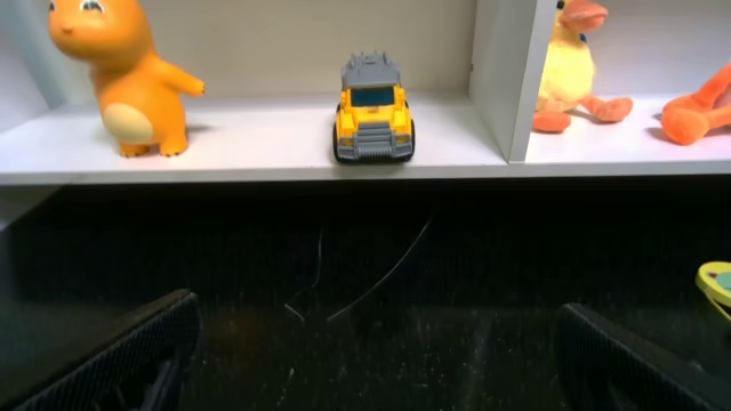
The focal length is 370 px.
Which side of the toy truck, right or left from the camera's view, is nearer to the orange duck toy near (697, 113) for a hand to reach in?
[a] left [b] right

b

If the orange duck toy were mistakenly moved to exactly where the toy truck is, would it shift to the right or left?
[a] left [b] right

a

